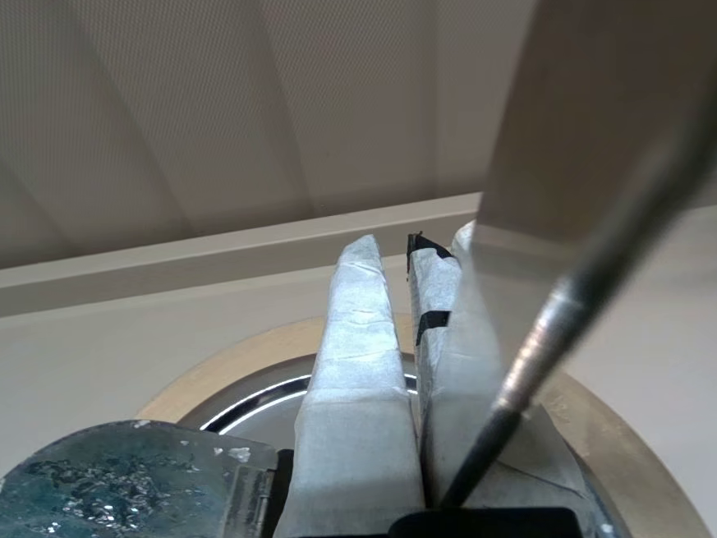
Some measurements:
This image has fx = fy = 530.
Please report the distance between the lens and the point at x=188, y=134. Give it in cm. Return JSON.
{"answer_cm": 25.5}
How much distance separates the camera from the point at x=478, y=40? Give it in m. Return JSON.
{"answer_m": 0.234}
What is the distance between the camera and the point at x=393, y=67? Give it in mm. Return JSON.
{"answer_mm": 239}
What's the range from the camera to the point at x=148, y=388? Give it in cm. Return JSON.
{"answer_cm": 27.5}
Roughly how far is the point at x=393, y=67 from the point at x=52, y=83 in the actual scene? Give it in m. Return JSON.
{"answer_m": 0.148}
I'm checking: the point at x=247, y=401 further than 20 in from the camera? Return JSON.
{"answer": false}
